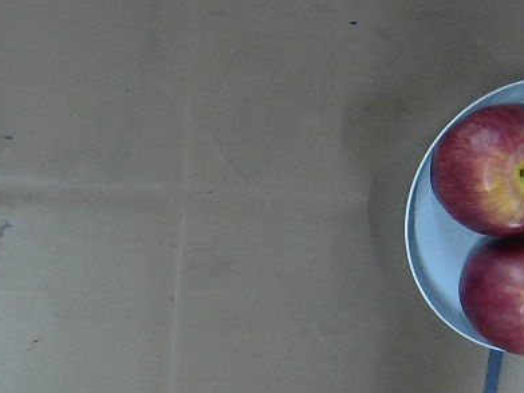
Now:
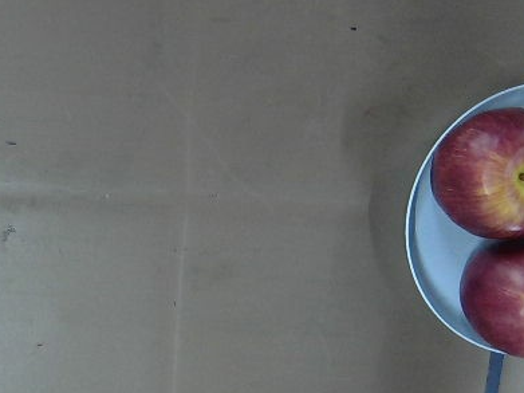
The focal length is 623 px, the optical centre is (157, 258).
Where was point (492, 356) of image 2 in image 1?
[491, 353]
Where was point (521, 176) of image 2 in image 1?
[522, 172]
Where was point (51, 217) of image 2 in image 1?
[48, 213]
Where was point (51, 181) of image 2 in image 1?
[48, 176]
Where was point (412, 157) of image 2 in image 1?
[411, 153]
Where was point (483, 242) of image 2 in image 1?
[483, 238]
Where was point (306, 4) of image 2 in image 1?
out of view
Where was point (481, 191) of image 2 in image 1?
[482, 187]
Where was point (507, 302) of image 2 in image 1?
[506, 299]
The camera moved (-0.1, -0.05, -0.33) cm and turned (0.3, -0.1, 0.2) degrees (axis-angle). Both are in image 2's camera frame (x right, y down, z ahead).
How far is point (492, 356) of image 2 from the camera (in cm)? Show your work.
Same point in image 1: (491, 353)
Lens distortion: small
With the camera's turn undone = (491, 353) rotated by (-0.3, 0.1, -0.2) degrees = (493, 355)
Disparity in x = 493 - 492 = 1 px, too small to triangulate
Estimated depth ≈ 44.3 cm
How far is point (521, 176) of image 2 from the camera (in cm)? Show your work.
Same point in image 1: (522, 172)
Lens distortion: small
With the camera's turn undone = (522, 172) rotated by (-0.3, 0.1, -0.2) degrees = (523, 174)
Disparity in x = 523 - 521 = 2 px, too small to triangulate
Estimated depth ≈ 35.3 cm
